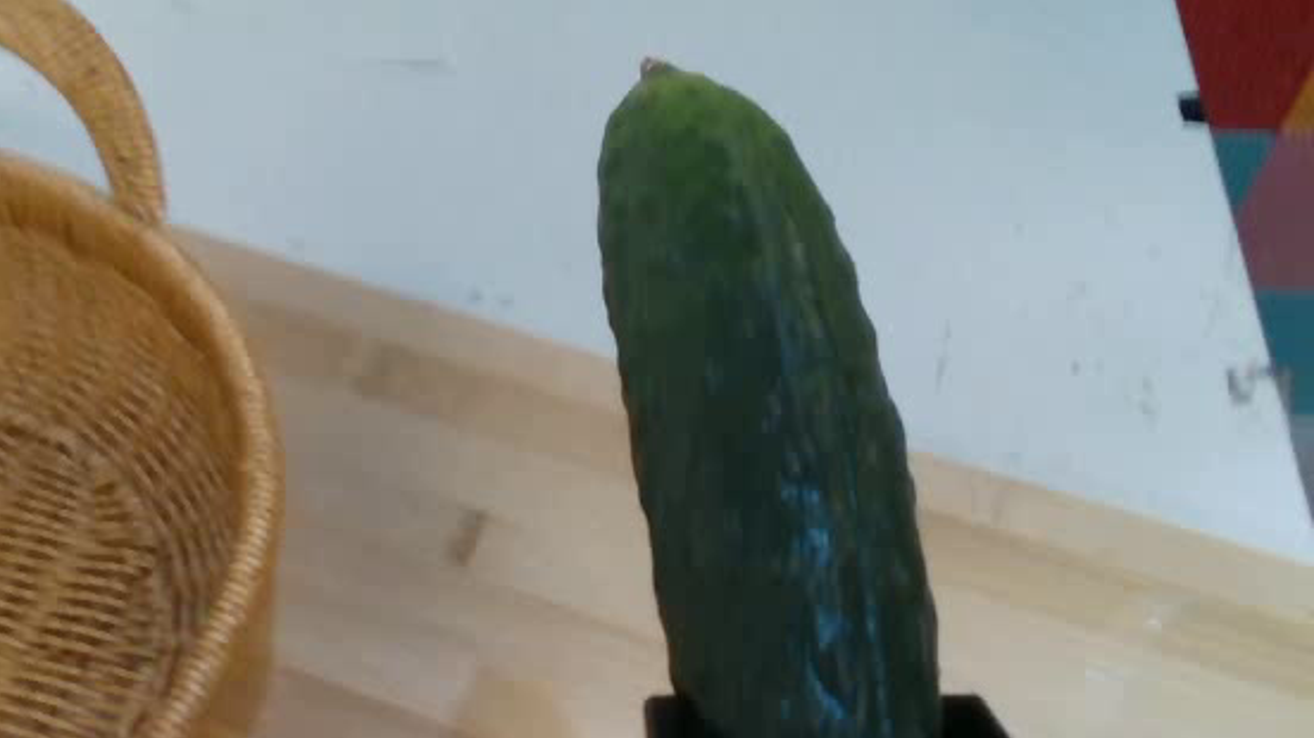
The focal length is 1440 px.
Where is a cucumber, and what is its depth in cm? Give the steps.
Location: (760, 410)
Opposite edges: (654, 557), (912, 511)
Size in pixels = √((912 − 654)² + (557 − 511)²) = 262 px
Physical size ≈ 3.1 cm
Depth = focal length × physical size ÷ size in pixels = 1440 × 3.1 ÷ 262 = 17.0 cm
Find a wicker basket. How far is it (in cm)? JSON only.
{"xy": [36, 498], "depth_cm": 44.6}
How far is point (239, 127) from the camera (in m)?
0.552
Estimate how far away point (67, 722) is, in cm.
40.6
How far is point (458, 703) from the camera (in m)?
0.413
